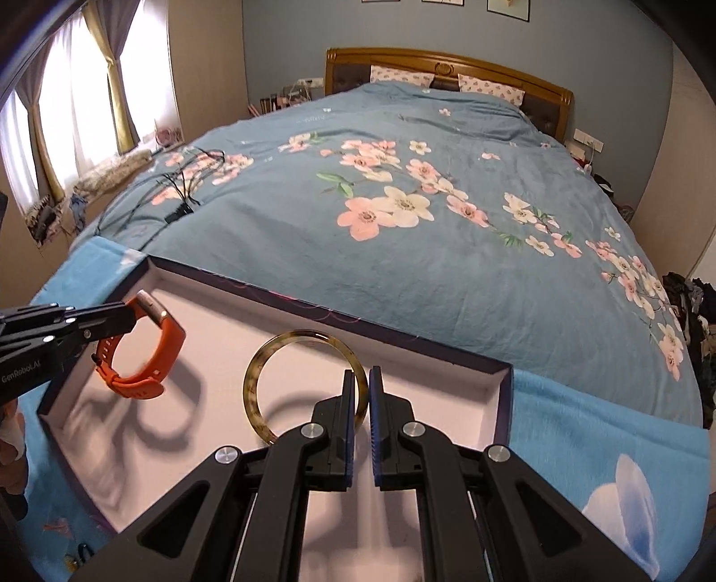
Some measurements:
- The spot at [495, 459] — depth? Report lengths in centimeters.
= 6.2
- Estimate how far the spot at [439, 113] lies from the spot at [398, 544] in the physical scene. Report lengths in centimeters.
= 147.6
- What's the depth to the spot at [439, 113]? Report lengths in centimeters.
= 104.6
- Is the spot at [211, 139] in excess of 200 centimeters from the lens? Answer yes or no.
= No.
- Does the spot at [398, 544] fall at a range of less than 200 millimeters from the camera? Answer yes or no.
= Yes.
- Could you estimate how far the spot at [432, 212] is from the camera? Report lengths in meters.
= 0.391
